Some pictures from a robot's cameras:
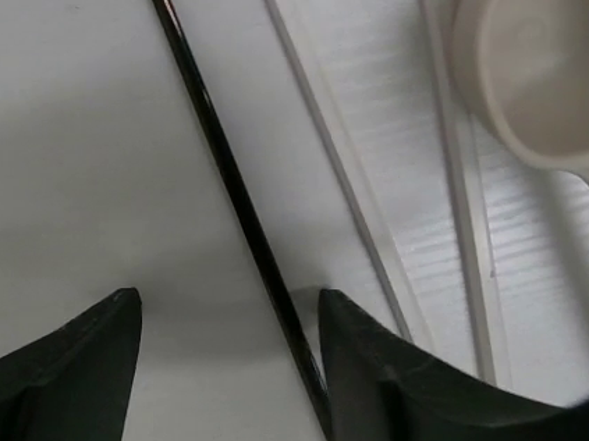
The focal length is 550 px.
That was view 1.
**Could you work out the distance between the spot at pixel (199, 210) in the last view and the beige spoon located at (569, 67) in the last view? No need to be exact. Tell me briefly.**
About 94 mm, straight-line.

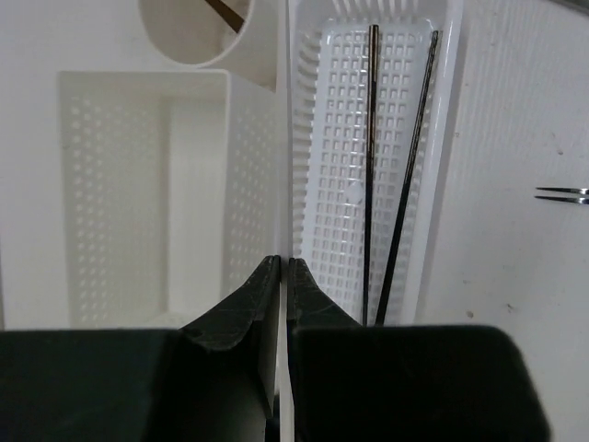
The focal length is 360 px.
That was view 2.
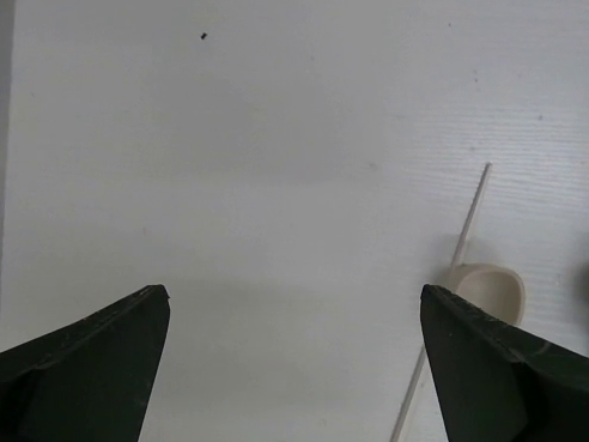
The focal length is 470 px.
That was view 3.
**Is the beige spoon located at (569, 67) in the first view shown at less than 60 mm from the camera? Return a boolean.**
false

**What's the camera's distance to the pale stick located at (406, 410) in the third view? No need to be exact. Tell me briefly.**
Somewhere near 290 mm.

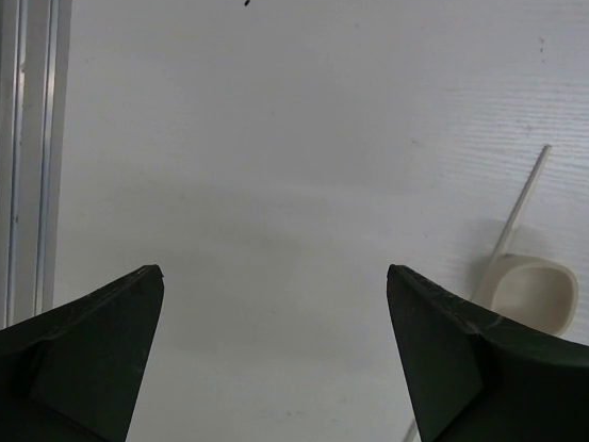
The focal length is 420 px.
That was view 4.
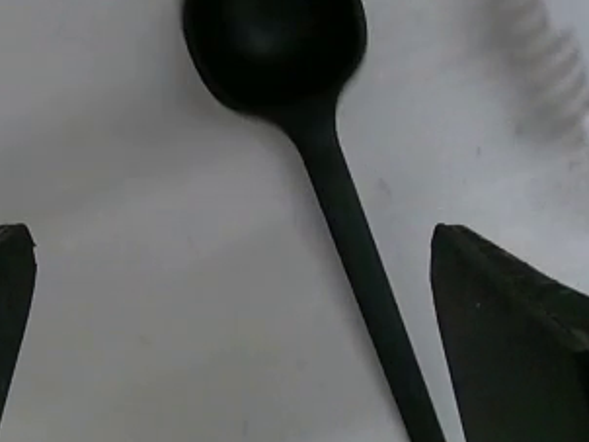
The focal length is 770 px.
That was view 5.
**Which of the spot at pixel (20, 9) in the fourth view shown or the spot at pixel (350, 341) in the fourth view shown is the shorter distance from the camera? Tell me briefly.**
The nearer one is the spot at pixel (350, 341) in the fourth view shown.

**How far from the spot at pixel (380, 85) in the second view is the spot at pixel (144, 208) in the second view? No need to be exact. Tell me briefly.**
Looks like 210 mm.

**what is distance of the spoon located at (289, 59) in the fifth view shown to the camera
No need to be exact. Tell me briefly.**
206 mm.

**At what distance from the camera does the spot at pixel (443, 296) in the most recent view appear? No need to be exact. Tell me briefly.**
The depth is 141 mm.

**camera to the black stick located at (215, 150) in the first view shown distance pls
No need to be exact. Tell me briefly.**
It's 134 mm away.

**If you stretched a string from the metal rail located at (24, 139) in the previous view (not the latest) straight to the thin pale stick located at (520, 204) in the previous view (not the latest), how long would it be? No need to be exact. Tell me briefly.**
Approximately 363 mm.

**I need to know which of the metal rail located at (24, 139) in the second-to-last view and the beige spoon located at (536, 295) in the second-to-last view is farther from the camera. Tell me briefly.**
The metal rail is more distant.

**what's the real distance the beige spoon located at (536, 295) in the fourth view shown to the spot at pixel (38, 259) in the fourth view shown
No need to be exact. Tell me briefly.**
About 361 mm.

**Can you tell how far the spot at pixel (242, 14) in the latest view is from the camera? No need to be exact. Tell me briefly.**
It's about 198 mm away.

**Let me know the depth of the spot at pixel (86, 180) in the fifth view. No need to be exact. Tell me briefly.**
232 mm from the camera.

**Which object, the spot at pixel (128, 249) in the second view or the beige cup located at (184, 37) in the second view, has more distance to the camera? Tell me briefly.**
It's the spot at pixel (128, 249) in the second view.

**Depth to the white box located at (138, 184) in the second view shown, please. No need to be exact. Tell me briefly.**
Close to 291 mm.

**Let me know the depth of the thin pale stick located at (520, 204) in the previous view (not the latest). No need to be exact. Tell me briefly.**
235 mm or so.

